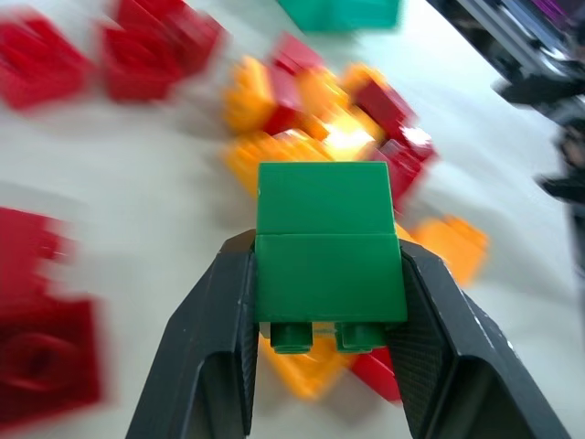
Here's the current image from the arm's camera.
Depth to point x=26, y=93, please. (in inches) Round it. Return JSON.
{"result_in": 6}
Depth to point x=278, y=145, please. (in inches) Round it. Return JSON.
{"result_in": 7}
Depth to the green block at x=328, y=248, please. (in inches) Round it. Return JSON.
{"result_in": 3}
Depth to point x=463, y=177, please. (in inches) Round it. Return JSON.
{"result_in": 12}
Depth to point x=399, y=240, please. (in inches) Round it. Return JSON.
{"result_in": 3}
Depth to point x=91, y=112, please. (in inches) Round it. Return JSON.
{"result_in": 6}
